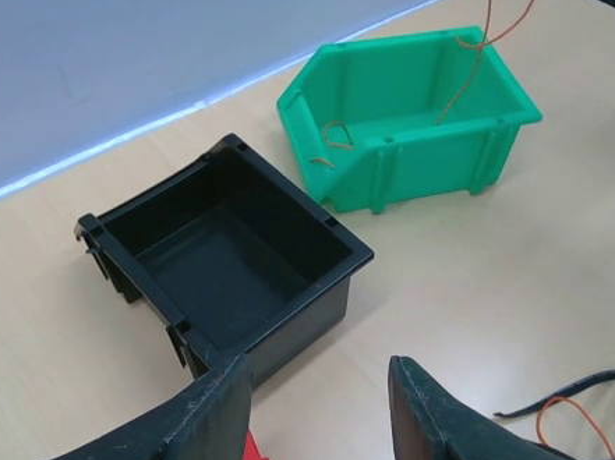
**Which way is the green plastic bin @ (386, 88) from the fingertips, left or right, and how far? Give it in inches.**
That's 1.9 inches right.

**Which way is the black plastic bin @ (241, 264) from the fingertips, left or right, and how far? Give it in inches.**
That's 2.7 inches left.

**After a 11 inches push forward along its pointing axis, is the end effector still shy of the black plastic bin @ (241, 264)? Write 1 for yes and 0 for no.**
0

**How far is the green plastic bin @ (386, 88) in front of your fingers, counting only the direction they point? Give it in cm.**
36.9 centimeters from the fingertips.

